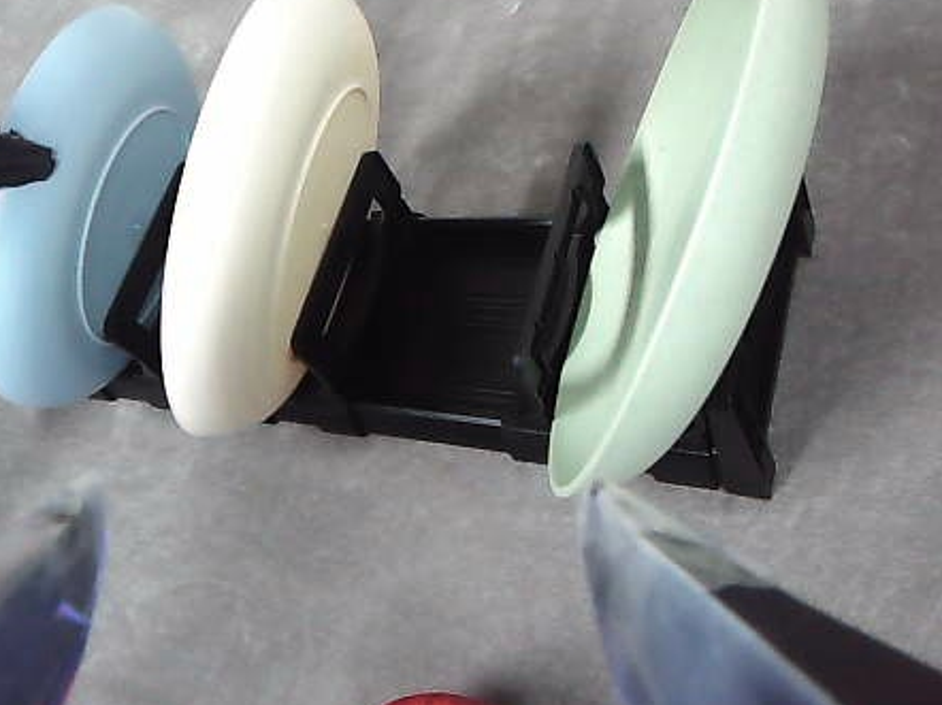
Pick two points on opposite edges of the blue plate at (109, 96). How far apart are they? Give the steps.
Physical size ~ 18.2 cm
Edges: (20, 403), (128, 9)
Size in pixels = sqrt((128 - 20)**2 + (403 - 9)**2) = 409 px
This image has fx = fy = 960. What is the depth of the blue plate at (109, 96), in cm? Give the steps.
Distance = focal length * physical size / size in pixels = 960 * 18.2 / 409 = 42.7 cm
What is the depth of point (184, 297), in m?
0.318
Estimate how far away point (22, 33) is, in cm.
83.8
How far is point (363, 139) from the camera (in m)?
0.421
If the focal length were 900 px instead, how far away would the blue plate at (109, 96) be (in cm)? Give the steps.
Distance = focal length * physical size / size in pixels = 900 * 18.2 / 409 = 40.0 cm
